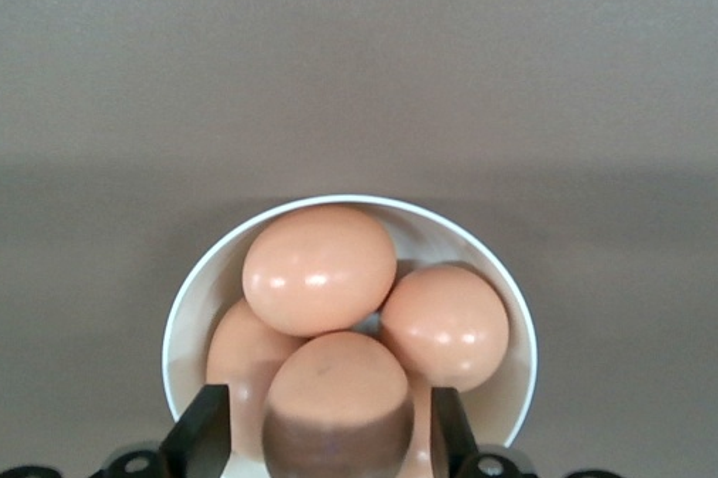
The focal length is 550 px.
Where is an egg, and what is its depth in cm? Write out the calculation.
Position in the image: (319, 268)
Edge pixels: (243, 270), (395, 270)
Apparent size = 395 - 243 = 152 px
Real size ~ 4.8 cm
Distance from the camera = focal length * real size / apparent size = 550 * 4.8 / 152 = 17.4 cm
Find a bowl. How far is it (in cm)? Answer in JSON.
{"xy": [427, 239], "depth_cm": 19.1}
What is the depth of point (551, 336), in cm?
22.0
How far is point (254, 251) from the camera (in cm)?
16.6
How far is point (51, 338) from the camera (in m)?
0.22
